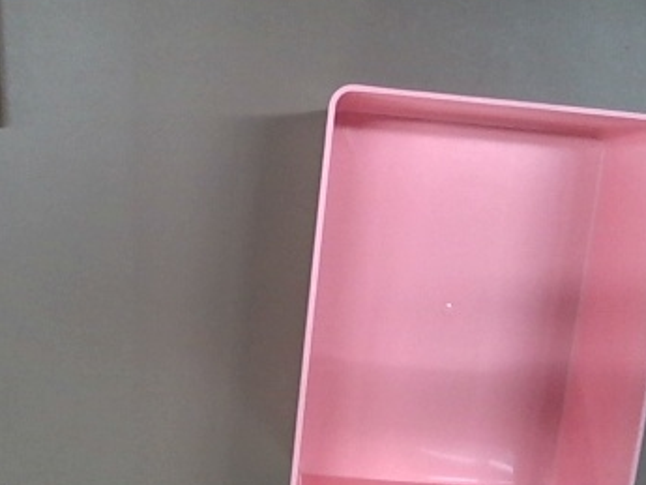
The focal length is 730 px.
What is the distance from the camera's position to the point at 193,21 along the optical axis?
54.8 centimetres

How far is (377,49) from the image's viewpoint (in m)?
0.564

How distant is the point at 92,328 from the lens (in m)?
0.571

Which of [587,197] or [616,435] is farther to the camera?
[587,197]

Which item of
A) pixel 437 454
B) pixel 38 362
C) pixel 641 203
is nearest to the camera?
pixel 641 203

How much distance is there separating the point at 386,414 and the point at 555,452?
0.147 meters

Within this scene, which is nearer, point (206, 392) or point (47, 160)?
point (47, 160)

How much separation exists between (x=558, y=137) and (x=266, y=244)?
9.65 inches

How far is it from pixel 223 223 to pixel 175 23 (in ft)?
0.519

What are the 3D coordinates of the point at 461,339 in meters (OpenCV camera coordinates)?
(0.112, 0.080, 0.601)

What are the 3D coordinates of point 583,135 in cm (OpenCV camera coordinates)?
(20.2, -8.3, 57.9)

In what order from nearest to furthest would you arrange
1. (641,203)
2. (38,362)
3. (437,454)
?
(641,203) < (38,362) < (437,454)

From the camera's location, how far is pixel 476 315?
59.9 centimetres

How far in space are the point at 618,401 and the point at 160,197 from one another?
1.235 ft

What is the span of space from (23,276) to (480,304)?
0.368 meters

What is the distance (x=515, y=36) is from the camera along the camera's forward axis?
0.573m

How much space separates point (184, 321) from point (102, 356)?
7.3 cm

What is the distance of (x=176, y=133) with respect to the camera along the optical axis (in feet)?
1.830

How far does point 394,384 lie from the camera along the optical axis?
601 mm

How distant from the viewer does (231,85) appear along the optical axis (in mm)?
557

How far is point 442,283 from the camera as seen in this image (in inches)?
23.34

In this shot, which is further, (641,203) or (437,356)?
(437,356)

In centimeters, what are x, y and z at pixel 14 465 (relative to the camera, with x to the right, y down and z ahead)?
(-25.6, 18.5, 58.0)
